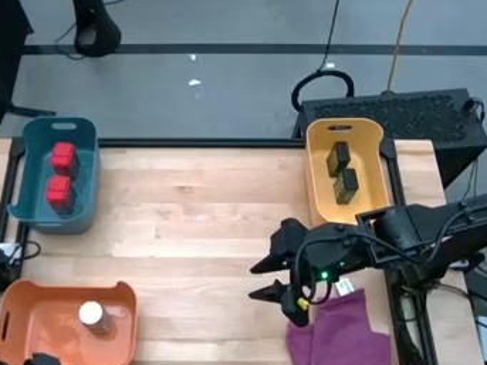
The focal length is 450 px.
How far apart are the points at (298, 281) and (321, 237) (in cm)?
12.0
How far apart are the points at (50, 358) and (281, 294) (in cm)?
42.1
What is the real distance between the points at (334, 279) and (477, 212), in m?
0.218
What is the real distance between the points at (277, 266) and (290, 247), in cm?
11.8
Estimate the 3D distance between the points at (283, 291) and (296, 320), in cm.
4.4
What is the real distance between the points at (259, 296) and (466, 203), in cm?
33.3
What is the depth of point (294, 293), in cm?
66.6
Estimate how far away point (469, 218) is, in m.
0.629
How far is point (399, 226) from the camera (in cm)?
62.1
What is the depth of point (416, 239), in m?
0.612
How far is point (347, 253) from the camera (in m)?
0.584
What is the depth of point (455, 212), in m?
0.633
